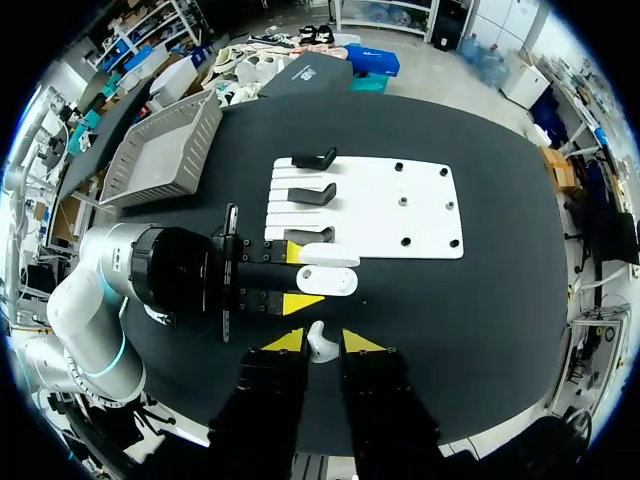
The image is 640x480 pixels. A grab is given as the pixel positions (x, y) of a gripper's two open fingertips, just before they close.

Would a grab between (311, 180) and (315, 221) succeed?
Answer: Yes

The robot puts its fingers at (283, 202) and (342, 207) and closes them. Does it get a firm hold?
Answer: Yes

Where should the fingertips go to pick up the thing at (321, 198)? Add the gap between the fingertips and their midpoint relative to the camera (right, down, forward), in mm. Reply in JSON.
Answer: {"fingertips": [[312, 213], [313, 187]], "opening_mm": 42, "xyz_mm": [-16, -73, 296]}

